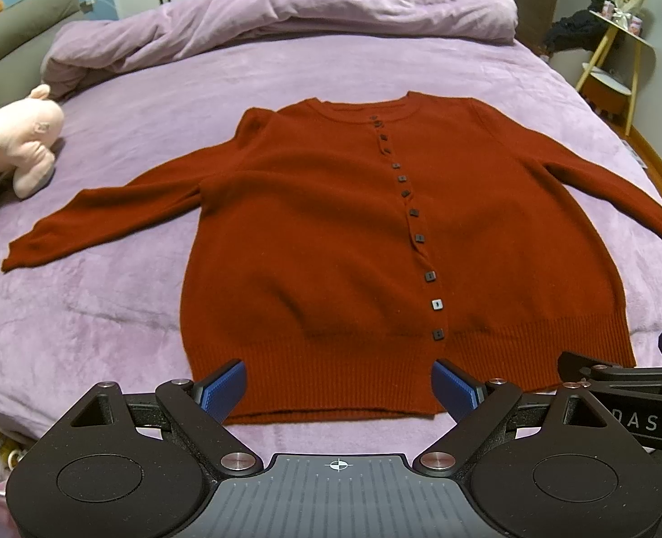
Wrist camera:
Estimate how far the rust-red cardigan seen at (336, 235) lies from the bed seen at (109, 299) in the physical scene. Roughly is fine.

26 centimeters

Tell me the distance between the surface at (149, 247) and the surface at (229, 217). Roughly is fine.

11 centimeters

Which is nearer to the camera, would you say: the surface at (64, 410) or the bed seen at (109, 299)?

the surface at (64, 410)

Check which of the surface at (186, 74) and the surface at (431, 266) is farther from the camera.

the surface at (186, 74)

